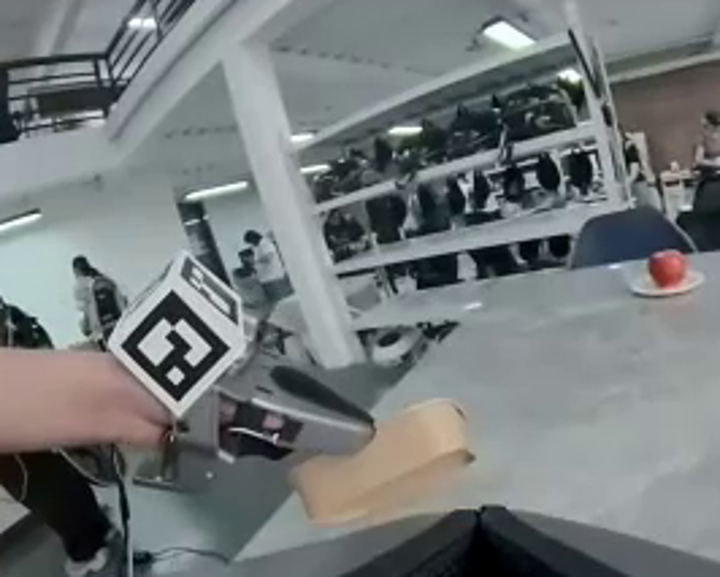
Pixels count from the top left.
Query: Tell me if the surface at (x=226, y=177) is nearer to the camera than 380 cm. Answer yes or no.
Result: no
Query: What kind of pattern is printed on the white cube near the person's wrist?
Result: a black and white square marker
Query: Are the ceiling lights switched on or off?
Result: switched on
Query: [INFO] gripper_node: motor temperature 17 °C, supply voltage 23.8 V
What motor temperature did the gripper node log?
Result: 17 °C
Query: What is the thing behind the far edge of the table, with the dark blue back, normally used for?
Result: sitting on
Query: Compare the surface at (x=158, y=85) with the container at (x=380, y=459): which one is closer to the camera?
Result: container at (x=380, y=459)
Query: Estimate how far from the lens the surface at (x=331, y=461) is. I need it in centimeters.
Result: 33
